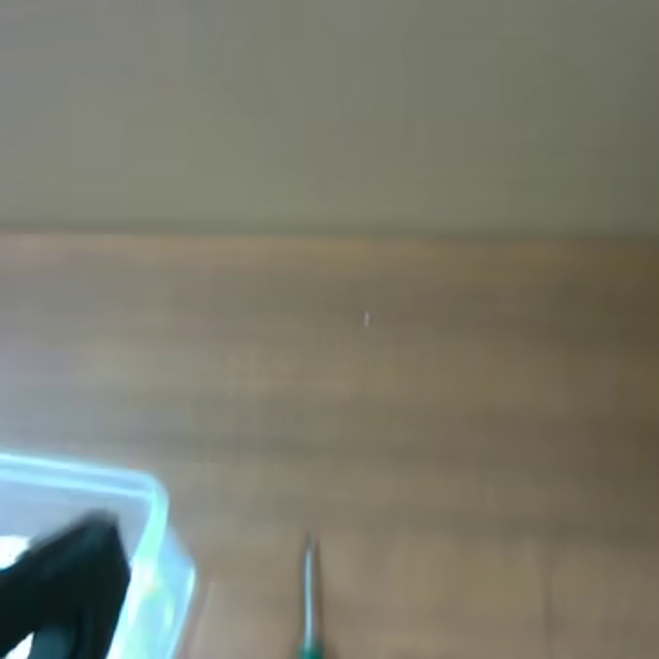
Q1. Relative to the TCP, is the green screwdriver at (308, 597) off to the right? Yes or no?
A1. No.

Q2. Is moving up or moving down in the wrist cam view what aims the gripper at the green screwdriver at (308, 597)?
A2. Down.

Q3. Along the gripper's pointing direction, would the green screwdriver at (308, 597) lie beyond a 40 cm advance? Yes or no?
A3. No.

